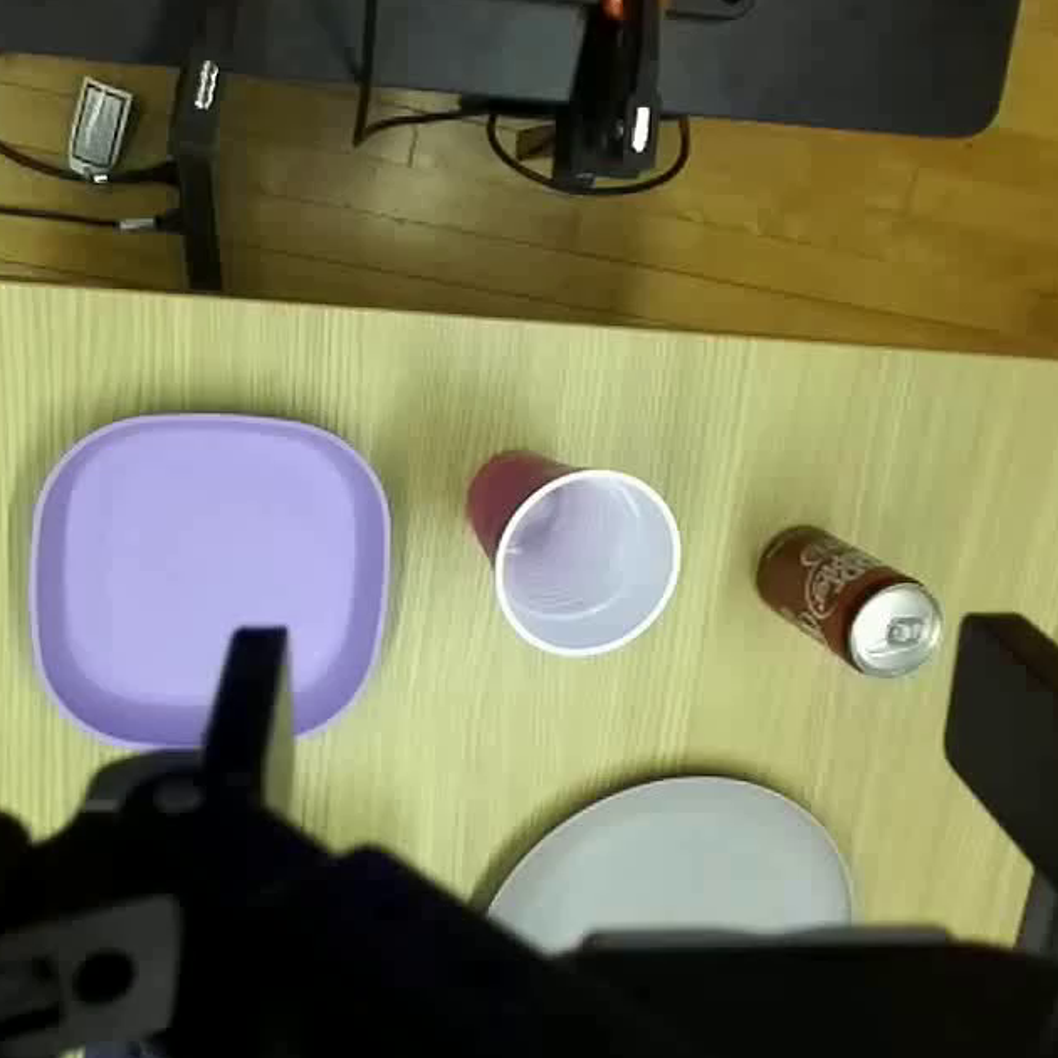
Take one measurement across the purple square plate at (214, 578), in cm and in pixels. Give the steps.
Actual span ≈ 18.7 cm
Edges: (29, 581), (388, 581)
Span in pixels = 388 − 29 = 359 px
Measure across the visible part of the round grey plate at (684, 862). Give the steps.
Actual span ≈ 21.5 cm
Edges: (511, 871), (836, 845)
Span in pixels = √((836 − 511)² + (871 − 845)²) = 326 px
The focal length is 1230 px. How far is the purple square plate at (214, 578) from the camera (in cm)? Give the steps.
Depth = focal length × actual span / span in pixels = 1230 × 18.7 / 359 = 64.1 cm
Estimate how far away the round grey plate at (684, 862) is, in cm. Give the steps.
Depth = focal length × actual span / span in pixels = 1230 × 21.5 / 326 = 81.1 cm
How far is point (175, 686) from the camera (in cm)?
68.0
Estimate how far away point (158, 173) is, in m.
1.286
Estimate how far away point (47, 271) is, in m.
1.318
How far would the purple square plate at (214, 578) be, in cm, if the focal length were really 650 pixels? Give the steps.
Depth = focal length × actual span / span in pixels = 650 × 18.7 / 359 = 33.9 cm
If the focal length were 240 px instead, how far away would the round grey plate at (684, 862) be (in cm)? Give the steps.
Depth = focal length × actual span / span in pixels = 240 × 21.5 / 326 = 15.8 cm
